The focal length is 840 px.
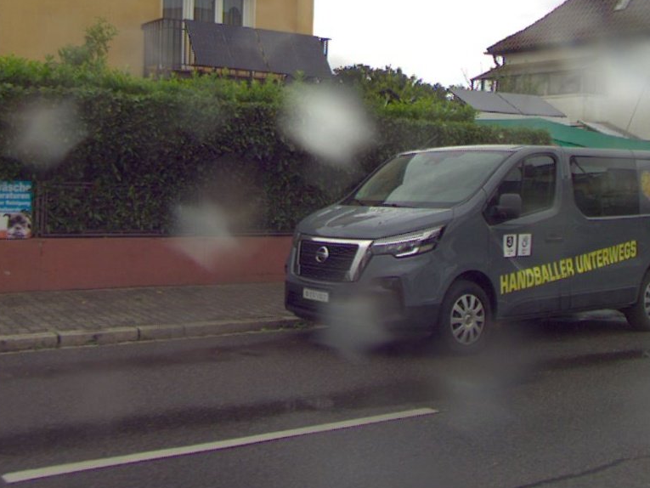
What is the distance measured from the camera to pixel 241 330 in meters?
8.47

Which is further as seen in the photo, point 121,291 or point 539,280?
point 121,291

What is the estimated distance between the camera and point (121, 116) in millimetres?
9728

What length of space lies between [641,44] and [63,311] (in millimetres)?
27073

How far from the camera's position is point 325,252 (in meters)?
8.04

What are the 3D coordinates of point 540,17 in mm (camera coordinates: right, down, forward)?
(8434, -8690, 34375)

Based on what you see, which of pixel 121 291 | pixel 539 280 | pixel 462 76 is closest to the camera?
pixel 539 280

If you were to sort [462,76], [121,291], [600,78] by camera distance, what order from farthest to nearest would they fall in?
[600,78] > [462,76] > [121,291]

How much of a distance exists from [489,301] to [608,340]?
58.8 inches

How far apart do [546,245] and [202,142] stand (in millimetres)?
4348

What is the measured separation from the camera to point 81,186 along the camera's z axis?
10.1 metres

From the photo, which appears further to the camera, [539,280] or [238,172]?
[238,172]

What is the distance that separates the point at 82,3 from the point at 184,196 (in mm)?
7491

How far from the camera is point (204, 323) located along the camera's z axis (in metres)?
8.52

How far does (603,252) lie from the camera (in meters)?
9.36

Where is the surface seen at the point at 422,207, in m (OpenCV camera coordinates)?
(0.87, -0.33, 7.93)

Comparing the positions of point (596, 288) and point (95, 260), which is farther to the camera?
point (95, 260)

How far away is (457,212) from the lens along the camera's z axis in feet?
25.9

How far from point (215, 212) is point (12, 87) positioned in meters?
3.30

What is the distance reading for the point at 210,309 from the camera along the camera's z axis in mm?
9030

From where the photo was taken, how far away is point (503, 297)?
8360mm

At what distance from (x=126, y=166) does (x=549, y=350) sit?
17.3 ft

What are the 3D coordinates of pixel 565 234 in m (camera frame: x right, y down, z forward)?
(2.37, -0.11, 8.89)
